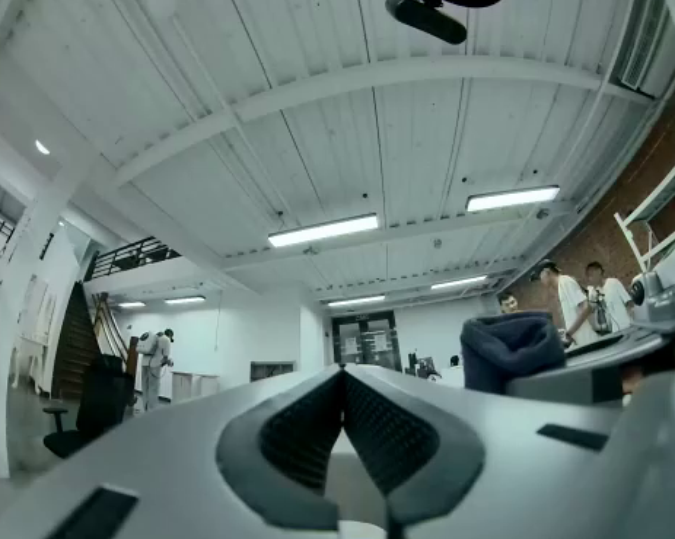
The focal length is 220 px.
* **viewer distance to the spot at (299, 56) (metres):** 1.10
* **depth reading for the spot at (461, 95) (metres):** 1.34
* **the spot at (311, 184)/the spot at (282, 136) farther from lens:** spot at (311, 184)
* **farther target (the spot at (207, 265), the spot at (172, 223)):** spot at (207, 265)
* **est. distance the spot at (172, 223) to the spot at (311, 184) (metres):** 1.98
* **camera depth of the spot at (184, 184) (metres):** 2.00
